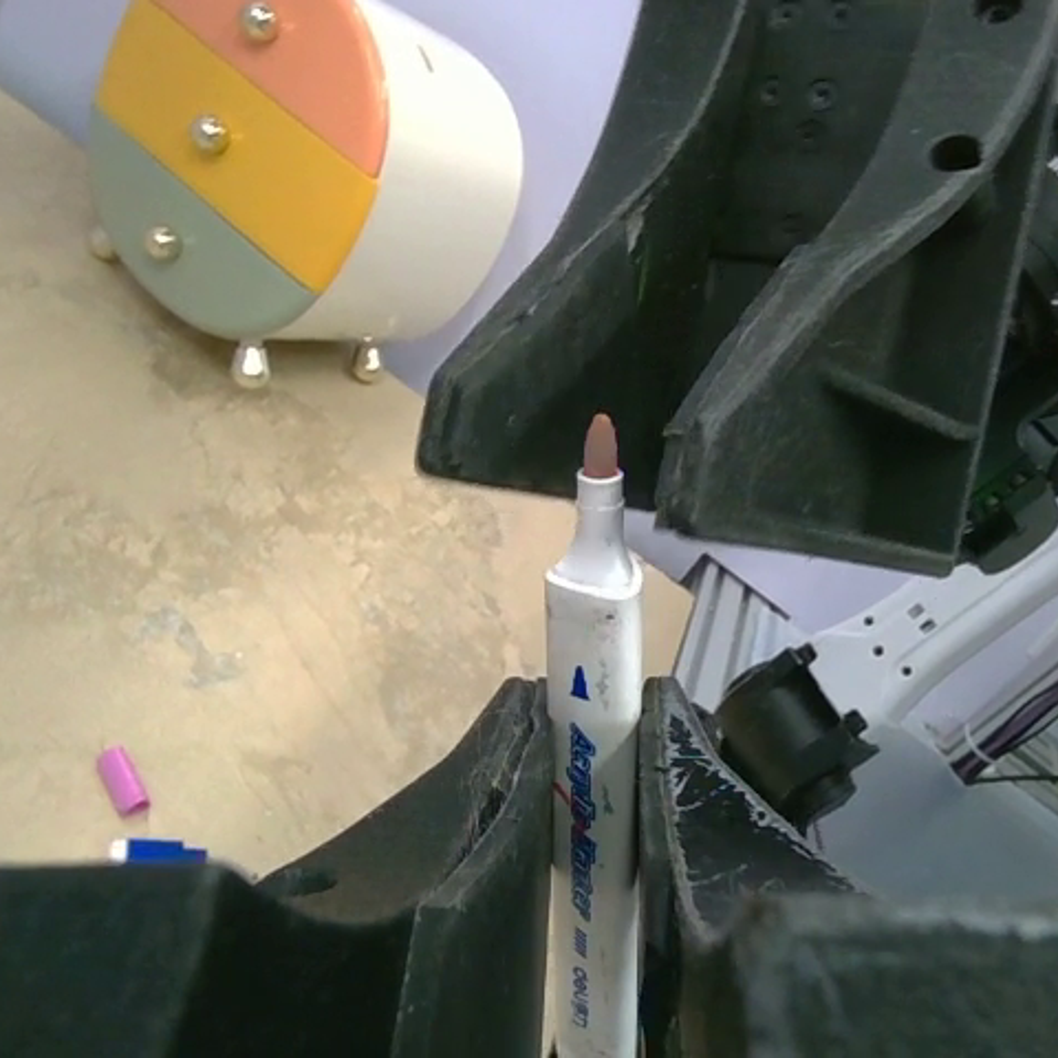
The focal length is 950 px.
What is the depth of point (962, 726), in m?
0.876
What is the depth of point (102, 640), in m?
0.469
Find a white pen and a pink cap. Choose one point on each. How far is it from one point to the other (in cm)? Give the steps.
White pen: pixel (594, 583), depth ≈ 11.4 cm
Pink cap: pixel (126, 794), depth ≈ 41.6 cm
Gap across the image ≈ 24.9 cm
Depth gap = 41.6 - 11.4 = 30.2 cm
Total distance = sqrt(gap across the image^2 + depth gap^2) = sqrt(24.9^2 + 30.2^2) = 39.1 cm
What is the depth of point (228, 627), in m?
0.518
